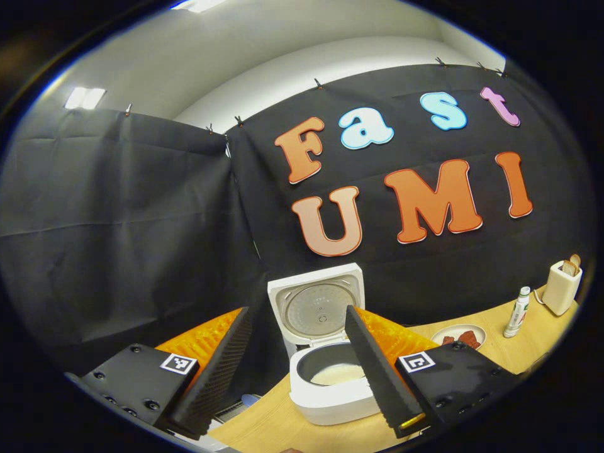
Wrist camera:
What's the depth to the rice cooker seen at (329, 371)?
Roughly 44.1 centimeters.

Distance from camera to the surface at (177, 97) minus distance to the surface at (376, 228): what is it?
About 57.4 centimeters further away.

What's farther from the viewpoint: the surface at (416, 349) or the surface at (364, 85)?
the surface at (364, 85)

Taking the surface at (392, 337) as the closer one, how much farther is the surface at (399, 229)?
60.6 centimeters, approximately.

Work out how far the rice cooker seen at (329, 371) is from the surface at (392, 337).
Somewhere around 54.0 centimeters.

